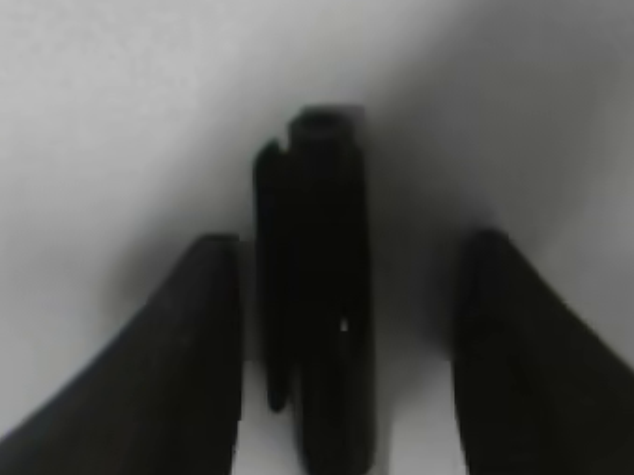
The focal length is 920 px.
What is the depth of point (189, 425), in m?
0.089
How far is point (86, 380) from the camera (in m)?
0.085
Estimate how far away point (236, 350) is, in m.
0.113
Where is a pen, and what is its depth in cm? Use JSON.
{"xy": [311, 184], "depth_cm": 10.4}
